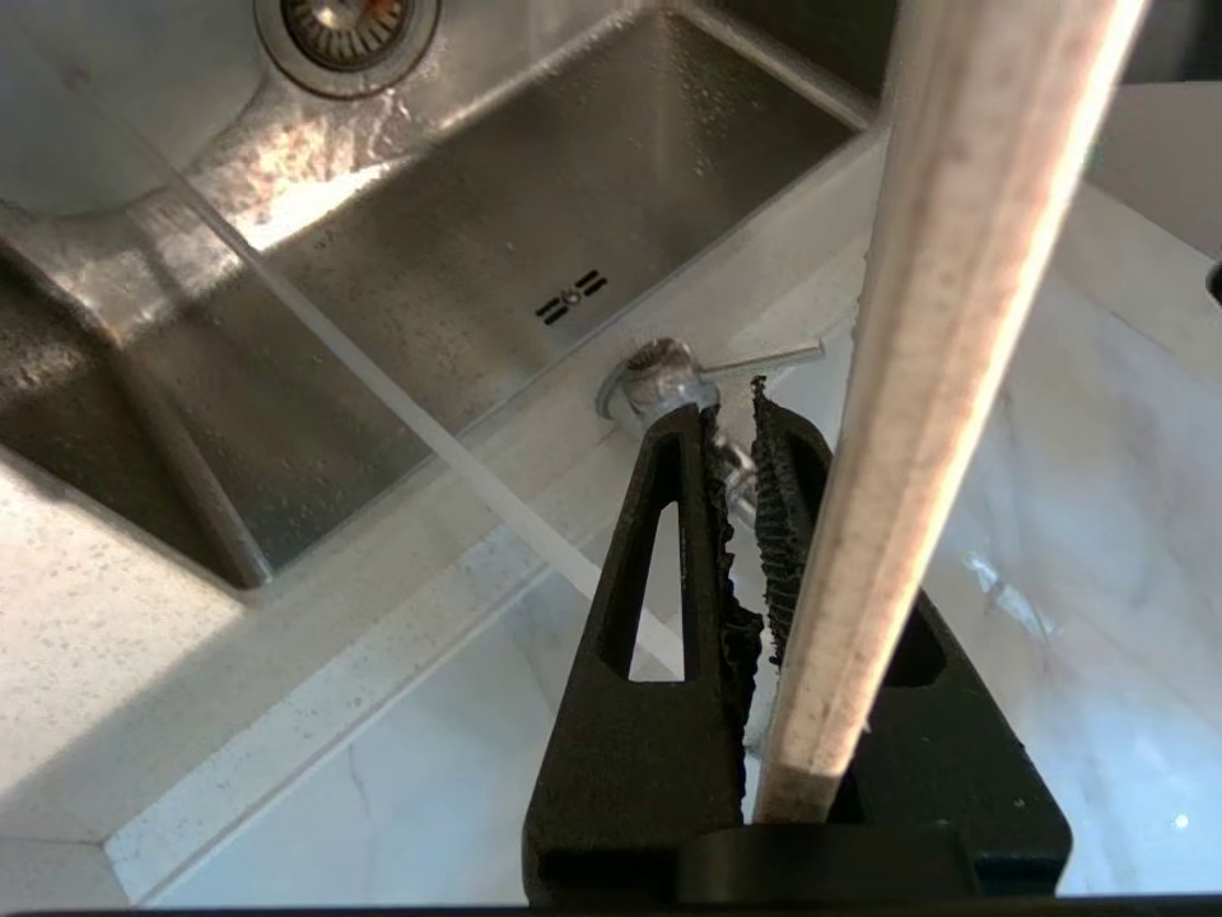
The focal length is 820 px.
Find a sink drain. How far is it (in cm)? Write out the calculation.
Pixel: (346, 46)
Opposite edges: (267, 49), (424, 49)
Apparent span = 424 − 267 = 157 px
True span ≈ 9.6 cm
Depth = focal length × true span ÷ apparent span = 820 × 9.6 ÷ 157 = 50.1 cm
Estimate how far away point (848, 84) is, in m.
0.57
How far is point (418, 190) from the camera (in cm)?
54.9
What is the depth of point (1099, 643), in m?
0.50
